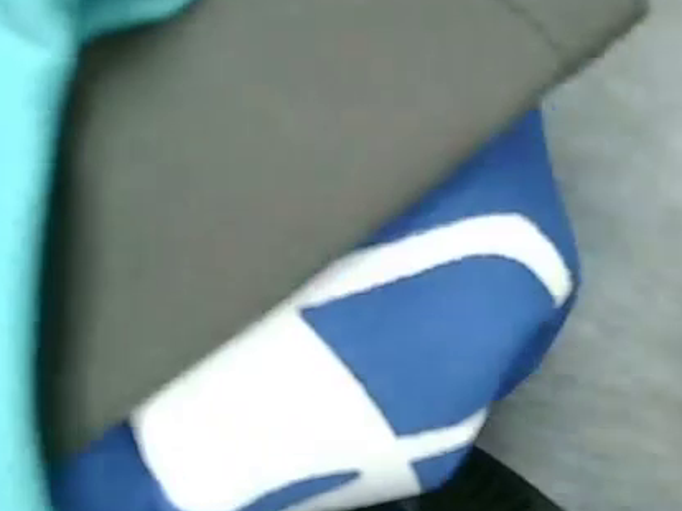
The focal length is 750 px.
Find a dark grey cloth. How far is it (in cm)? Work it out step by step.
Pixel: (249, 132)
Edges: (186, 15), (362, 237)
Span in the image = sqrt((362 - 186)^2 + (237 - 15)^2) = 283 px
Physical span: about 2.9 cm
Depth = focal length * physical span / span in the image = 750 * 2.9 / 283 = 7.7 cm
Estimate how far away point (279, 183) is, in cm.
7.5
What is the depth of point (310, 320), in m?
0.077
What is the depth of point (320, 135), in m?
0.074
